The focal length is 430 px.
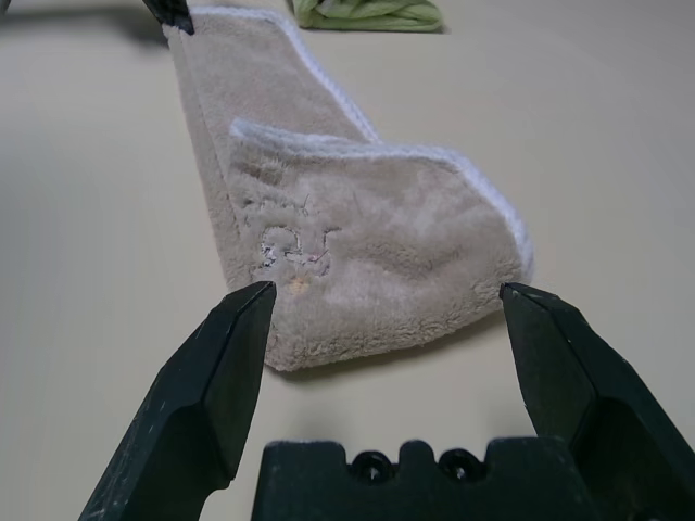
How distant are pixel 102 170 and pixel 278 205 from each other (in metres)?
0.107

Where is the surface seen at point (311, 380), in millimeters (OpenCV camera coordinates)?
(-12, 47, 167)

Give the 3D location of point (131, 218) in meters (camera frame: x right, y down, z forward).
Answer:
(-0.107, -0.022, 0.216)

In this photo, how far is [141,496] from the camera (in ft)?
0.205

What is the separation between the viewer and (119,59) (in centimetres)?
33.8

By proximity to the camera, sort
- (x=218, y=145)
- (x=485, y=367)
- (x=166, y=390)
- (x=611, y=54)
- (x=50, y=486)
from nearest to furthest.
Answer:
(x=166, y=390) < (x=50, y=486) < (x=485, y=367) < (x=218, y=145) < (x=611, y=54)

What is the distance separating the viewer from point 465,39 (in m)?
0.472

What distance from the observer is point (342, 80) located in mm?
356

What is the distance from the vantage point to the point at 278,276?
7.47 inches

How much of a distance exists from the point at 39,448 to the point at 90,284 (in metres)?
0.070

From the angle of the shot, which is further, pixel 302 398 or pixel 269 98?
pixel 269 98

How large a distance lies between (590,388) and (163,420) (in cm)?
7.5

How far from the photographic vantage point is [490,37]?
0.488 metres

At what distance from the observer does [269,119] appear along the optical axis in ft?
0.957

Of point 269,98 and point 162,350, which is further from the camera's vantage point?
point 269,98

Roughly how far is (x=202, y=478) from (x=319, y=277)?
0.115 m

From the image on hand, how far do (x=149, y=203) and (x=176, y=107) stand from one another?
10.4 cm

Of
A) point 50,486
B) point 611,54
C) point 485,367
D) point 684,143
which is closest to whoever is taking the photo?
point 50,486

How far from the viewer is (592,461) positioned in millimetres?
80

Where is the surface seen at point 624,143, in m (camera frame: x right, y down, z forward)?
(0.230, -0.096, 0.344)

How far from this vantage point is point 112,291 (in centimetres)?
18.4

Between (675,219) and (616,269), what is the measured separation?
8.5 centimetres

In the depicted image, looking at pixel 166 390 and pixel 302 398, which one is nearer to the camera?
pixel 166 390
